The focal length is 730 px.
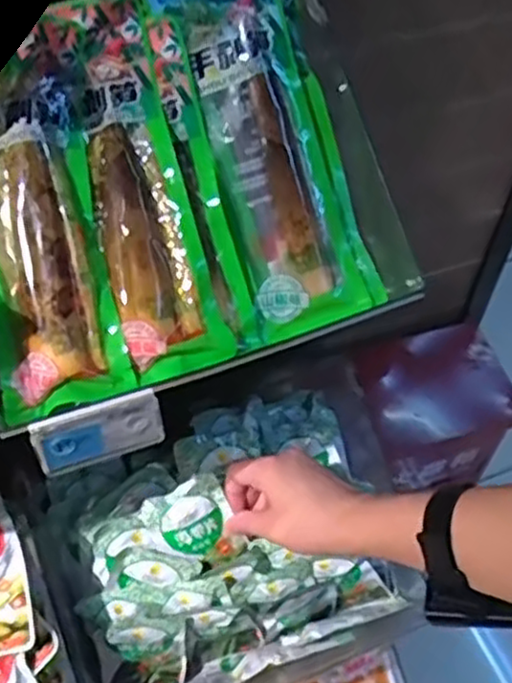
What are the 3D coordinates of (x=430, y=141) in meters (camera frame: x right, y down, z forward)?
(0.243, -0.278, 1.027)

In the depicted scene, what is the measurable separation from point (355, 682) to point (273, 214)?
0.524 m

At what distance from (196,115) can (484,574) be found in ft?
1.206

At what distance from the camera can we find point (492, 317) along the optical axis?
74.87 inches

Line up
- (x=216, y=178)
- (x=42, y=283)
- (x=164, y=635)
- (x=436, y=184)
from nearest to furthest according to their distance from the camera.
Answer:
(x=42, y=283) < (x=216, y=178) < (x=164, y=635) < (x=436, y=184)

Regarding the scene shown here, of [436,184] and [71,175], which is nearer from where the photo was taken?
[71,175]

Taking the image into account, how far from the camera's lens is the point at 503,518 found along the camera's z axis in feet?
1.483

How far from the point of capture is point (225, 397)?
68.3 cm

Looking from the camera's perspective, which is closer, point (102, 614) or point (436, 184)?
point (102, 614)

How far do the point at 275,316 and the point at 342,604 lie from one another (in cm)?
31.2

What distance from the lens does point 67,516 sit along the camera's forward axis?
0.646 meters

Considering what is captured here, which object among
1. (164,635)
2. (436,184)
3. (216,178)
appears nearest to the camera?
(216,178)

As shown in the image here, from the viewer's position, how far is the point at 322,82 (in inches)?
21.58

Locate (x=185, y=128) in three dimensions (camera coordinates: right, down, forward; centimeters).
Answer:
(-4.9, -14.8, 51.7)

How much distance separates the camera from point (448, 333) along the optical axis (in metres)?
1.210

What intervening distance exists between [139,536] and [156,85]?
1.174 ft

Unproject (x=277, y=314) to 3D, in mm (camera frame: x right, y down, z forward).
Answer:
(15, -19, 534)

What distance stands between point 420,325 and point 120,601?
31.31 inches

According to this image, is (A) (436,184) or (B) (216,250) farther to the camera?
(A) (436,184)

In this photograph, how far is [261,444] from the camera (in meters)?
0.672

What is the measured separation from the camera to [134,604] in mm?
609

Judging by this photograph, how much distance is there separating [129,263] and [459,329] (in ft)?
2.745

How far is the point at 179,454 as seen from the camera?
0.644 meters
